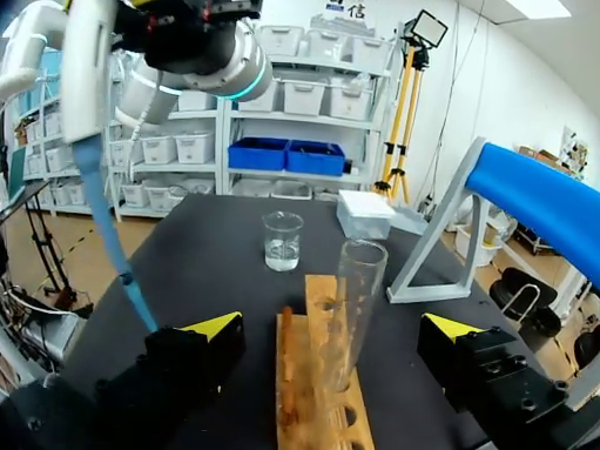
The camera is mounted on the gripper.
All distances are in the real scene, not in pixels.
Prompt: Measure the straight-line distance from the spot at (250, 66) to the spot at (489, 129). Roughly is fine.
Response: 3005 millimetres

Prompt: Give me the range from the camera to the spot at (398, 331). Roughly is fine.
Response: 305 millimetres

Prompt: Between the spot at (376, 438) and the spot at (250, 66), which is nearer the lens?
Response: the spot at (376, 438)

